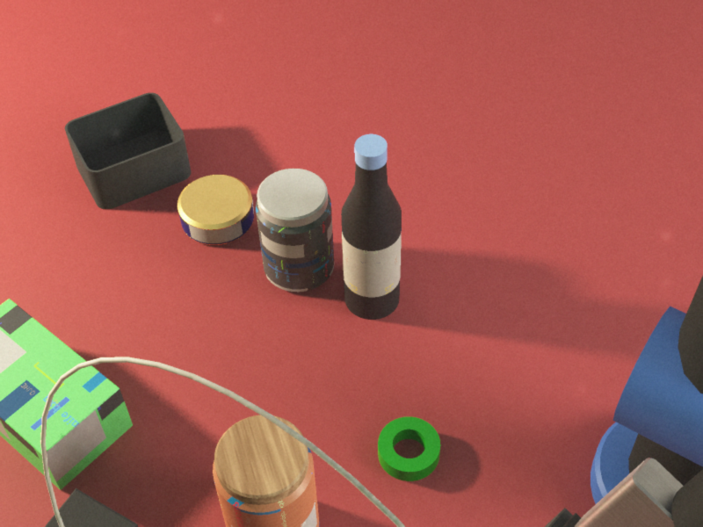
### delta depth the can at pixel (215,209) vs the box at pixel (74,407), in mm?
202 millimetres

### Estimate how far from the lens pixel (324,193) is. (in mm)
1070 millimetres

### In terms of depth, which comes first from the camera: pixel (366,266) or pixel (293,508)?
pixel (293,508)

### Pixel (50,101) nearer to the lens than the jar at pixel (295,229)?
no

### Quick check: how far is the box at pixel (74,407) from the jar at pixel (295,229), in mm?
278 millimetres

### Report the depth value at pixel (37,278). (in mm)
1164 millimetres

### So how far away from us is pixel (437,454) in this picture, in mm?
994 millimetres

### How far is pixel (18,417) from me, looking through this camera, in mm?
970 millimetres

